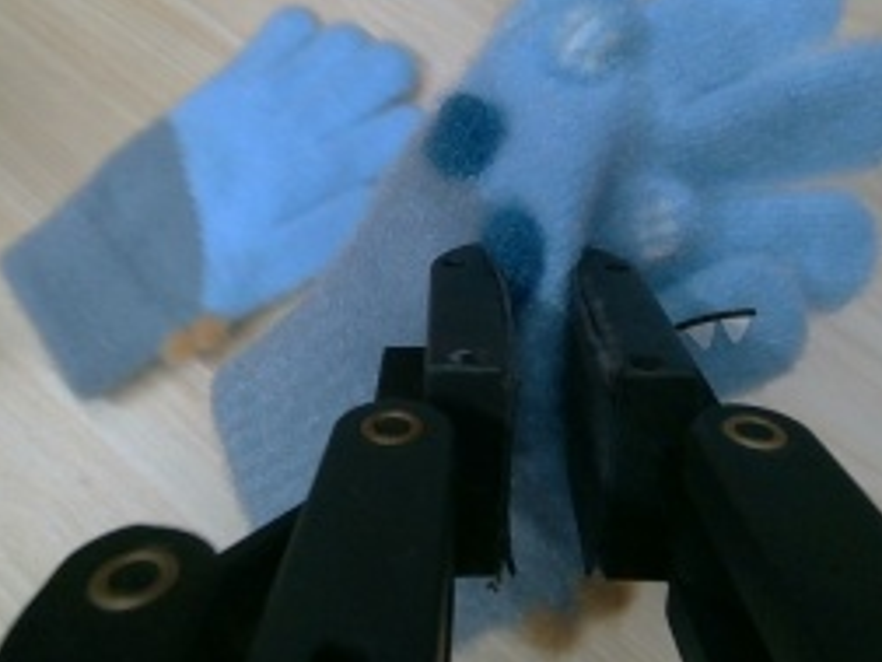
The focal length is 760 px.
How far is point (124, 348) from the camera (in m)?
0.21
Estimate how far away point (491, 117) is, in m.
0.10
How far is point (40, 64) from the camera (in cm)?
26.2
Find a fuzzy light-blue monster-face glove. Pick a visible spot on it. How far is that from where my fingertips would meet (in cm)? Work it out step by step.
Where the fingertips would meet: pixel (510, 293), depth ≈ 11.2 cm
Fuzzy light-blue monster-face glove: pixel (222, 204), depth ≈ 22.7 cm
Ahead = object depth - fingertip depth = 22.7 - 11.2 = 11.5 cm
Right of the fingertips ≈ -7.7 cm
Down from the fingertips ≈ -1.9 cm
Total distance = sqrt(ahead^2 + right^2 + down^2) = sqrt(11.5^2 + (-7.7)^2 + (-1.9)^2) = 14.0 cm
